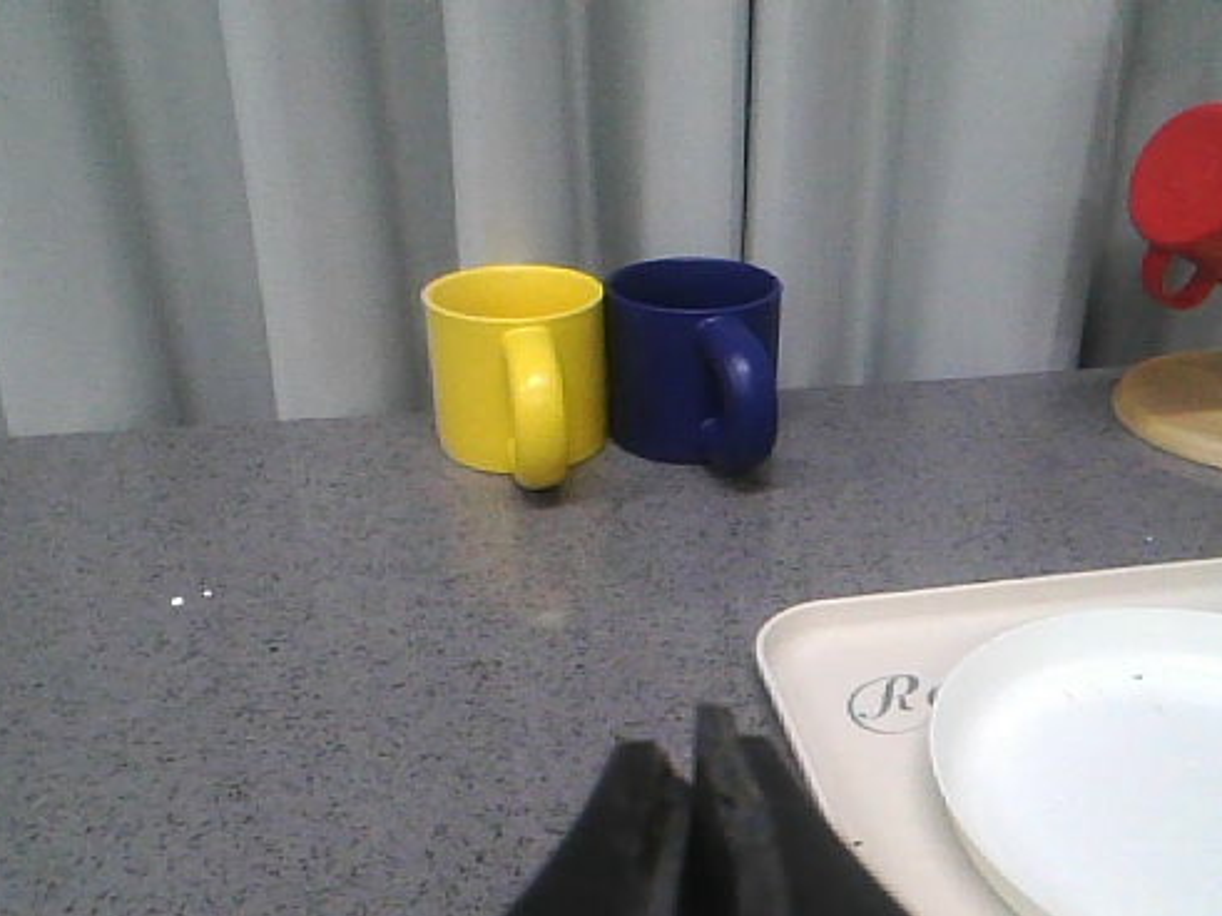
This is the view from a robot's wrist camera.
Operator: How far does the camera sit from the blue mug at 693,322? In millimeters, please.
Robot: 571
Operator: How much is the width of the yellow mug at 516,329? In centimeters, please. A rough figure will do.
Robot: 8
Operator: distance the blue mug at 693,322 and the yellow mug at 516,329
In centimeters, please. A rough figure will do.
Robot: 8
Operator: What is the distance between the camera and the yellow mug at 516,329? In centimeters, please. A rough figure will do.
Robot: 56
